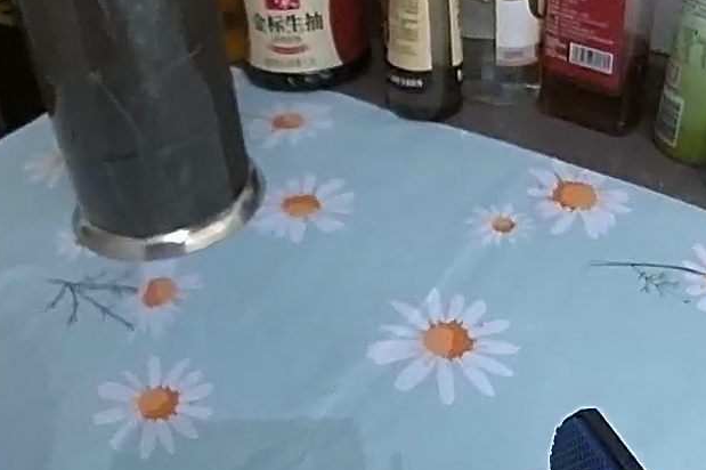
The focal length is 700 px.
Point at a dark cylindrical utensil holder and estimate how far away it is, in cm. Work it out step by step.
Position in the image: (145, 98)
Endpoints: (53, 117), (228, 69)
Size in pixels = sqrt((228 - 53)**2 + (117 - 69)**2) = 181 px
Actual size ~ 9.6 cm
Depth = focal length * actual size / size in pixels = 700 * 9.6 / 181 = 37.1 cm
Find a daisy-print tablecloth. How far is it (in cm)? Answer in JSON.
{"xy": [435, 435], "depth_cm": 27.3}
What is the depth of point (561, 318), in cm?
31.1
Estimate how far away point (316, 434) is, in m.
0.283
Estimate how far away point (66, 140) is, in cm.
37.2
